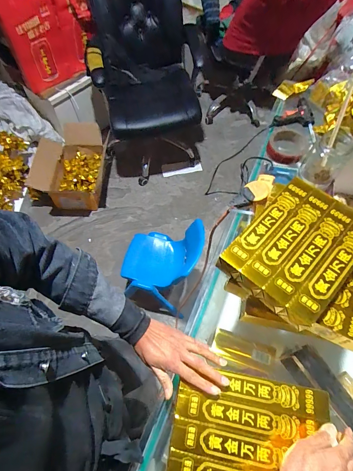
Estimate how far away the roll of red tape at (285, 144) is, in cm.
71.0
